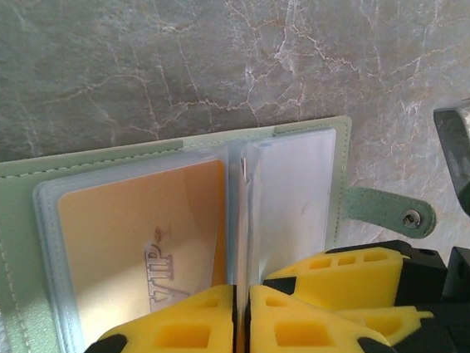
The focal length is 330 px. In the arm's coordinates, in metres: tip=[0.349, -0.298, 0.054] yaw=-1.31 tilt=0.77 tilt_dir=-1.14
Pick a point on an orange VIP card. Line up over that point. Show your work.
Orange VIP card: at (142, 246)
Going straight down, the gripper lands at: (175, 255)
Error right in the picture: about -0.011 m
Error up in the picture: about 0.008 m
Picture right, in the arm's axes = (cos(yaw), sin(yaw)) = (cos(-1.31), sin(-1.31)) = (0.258, -0.966)
Picture up, in the arm's axes = (-sin(yaw), cos(yaw)) = (0.966, 0.258)
Move = error right * picture right + error up * picture up = -0.011 * (0.258, -0.966) + 0.008 * (0.966, 0.258) = (0.005, 0.013) m
New position = tip + move = (0.349, -0.298) + (0.005, 0.013) = (0.354, -0.285) m
Length of the move = sqrt(0.005^2 + 0.013^2) = 0.014 m
Already lined up (within 0.02 m)? 0.014 < 0.02, so yes
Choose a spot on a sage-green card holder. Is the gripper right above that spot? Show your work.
Sage-green card holder: at (8, 230)
Going straight down, the gripper lands at: (175, 255)
Error right in the picture: about -0.045 m
Error up in the picture: about 0.024 m
Picture right, in the arm's axes = (cos(yaw), sin(yaw)) = (cos(-1.31), sin(-1.31)) = (0.258, -0.966)
Picture up, in the arm's axes = (-sin(yaw), cos(yaw)) = (0.966, 0.258)
Move = error right * picture right + error up * picture up = -0.045 * (0.258, -0.966) + 0.024 * (0.966, 0.258) = (0.012, 0.050) m
New position = tip + move = (0.349, -0.298) + (0.012, 0.050) = (0.361, -0.248) m
Length of the move = sqrt(0.012^2 + 0.050^2) = 0.051 m
Lined up (within 0.02 m)? 0.051 >= 0.02, so no
